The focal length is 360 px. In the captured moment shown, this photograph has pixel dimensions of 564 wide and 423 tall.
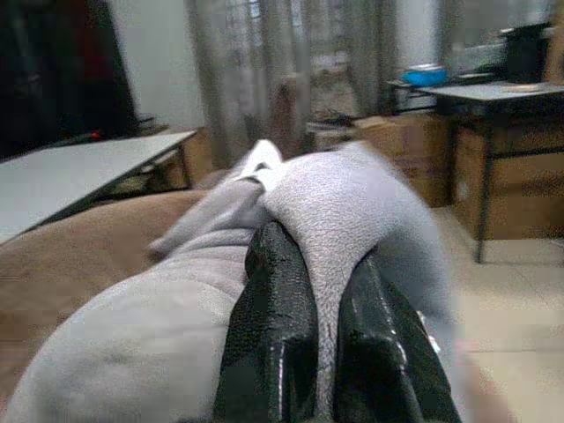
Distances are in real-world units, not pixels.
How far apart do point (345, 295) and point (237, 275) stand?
5.1 centimetres

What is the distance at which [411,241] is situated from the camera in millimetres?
95

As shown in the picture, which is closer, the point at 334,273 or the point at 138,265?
the point at 334,273

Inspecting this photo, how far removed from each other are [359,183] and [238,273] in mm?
49

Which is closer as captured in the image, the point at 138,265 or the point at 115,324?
the point at 115,324

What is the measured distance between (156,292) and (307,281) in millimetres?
42

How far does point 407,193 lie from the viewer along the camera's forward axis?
0.11m

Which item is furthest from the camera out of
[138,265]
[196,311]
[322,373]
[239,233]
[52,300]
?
[138,265]

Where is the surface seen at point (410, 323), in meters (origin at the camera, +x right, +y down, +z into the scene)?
(0.022, 0.019, 0.062)

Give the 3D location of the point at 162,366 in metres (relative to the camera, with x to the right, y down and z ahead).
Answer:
(-0.025, 0.031, 0.073)

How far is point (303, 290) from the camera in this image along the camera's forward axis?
0.214 ft

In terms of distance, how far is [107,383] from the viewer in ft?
0.23

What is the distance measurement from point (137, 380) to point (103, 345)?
10 mm

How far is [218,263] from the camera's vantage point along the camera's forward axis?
0.11 meters

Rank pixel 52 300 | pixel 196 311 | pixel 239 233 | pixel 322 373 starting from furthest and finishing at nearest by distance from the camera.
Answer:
1. pixel 52 300
2. pixel 239 233
3. pixel 196 311
4. pixel 322 373

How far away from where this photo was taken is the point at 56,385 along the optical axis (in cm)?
7.4

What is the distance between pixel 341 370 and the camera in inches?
2.41

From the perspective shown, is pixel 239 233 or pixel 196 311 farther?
pixel 239 233

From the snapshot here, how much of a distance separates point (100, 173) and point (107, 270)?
45.4cm

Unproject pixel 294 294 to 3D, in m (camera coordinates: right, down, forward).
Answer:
(0.002, 0.015, 0.064)

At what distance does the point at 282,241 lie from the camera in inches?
2.98

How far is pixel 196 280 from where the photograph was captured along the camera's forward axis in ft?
0.31
